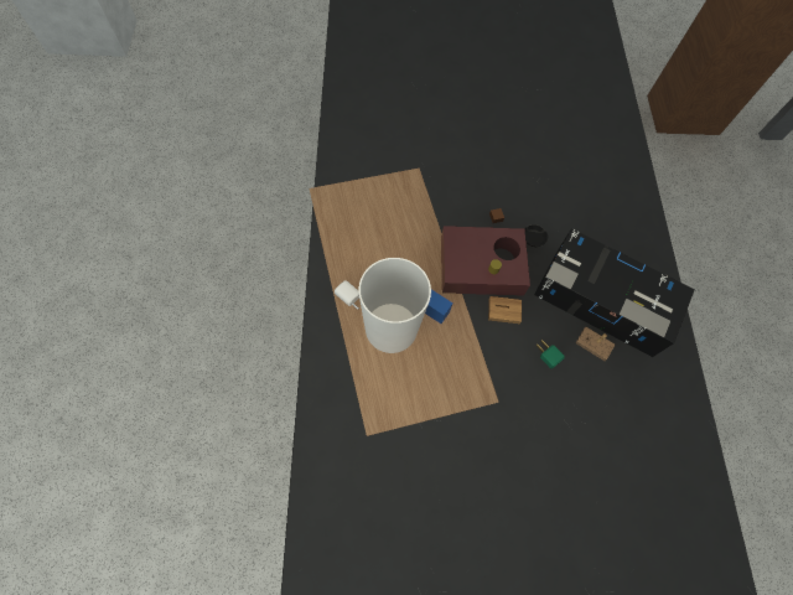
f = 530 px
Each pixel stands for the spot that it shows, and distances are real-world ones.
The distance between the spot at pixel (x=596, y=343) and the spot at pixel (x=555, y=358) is 9.0 cm.
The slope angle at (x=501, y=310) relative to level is 4°.
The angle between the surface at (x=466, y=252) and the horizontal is 0°.
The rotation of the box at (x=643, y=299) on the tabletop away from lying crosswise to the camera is 31°.
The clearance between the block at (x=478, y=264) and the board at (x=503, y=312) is 0.9 cm.
